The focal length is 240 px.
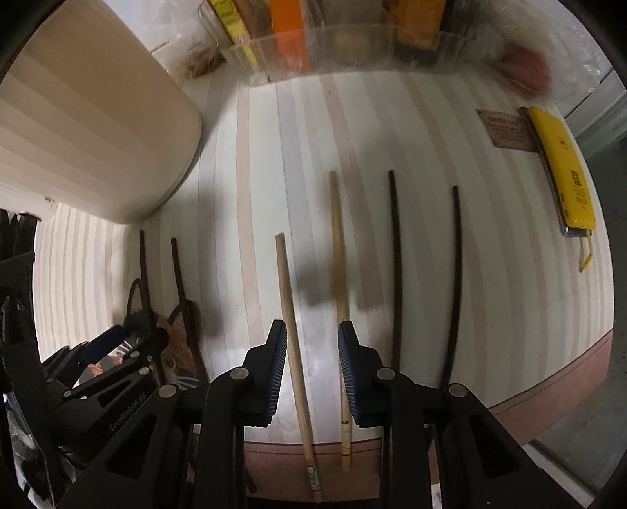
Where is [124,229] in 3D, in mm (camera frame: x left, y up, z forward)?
(206, 41, 197)

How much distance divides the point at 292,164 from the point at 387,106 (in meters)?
0.10

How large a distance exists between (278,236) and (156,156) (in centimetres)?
12.7

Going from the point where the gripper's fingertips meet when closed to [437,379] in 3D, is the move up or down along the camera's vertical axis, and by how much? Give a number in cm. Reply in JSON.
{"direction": "down", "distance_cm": 4.9}

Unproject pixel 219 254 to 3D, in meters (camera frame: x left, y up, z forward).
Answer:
(0.075, 0.010, 0.179)

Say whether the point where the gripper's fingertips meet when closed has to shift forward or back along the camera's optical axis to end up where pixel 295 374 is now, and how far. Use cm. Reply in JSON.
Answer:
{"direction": "forward", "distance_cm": 3.6}

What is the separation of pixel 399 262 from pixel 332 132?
11.8cm

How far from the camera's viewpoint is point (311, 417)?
161mm

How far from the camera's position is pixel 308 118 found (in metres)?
0.18

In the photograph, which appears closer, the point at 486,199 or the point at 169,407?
the point at 169,407

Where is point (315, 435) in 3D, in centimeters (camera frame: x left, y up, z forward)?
(-0.1, -13.5, 15.9)

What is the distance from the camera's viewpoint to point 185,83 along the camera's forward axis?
200mm

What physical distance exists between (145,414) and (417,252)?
17.8 centimetres

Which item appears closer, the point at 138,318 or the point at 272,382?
the point at 272,382

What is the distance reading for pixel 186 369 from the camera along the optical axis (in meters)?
0.18

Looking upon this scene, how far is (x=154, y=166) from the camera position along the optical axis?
0.16m

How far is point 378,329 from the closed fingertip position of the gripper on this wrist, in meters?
0.05

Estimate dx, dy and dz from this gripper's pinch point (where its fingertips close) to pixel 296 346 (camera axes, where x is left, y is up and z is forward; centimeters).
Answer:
(1.4, -2.0, 3.7)

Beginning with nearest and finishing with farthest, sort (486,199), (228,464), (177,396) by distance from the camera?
(228,464) < (177,396) < (486,199)

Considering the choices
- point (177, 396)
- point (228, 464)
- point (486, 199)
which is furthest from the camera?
point (486, 199)

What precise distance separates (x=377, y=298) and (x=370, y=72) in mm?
220

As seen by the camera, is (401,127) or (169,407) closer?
(169,407)

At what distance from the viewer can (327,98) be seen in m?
0.18

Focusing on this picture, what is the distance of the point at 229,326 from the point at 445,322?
16.4cm

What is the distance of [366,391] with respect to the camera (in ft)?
0.22

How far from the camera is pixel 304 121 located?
18.0 centimetres

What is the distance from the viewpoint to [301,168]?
17.7 centimetres
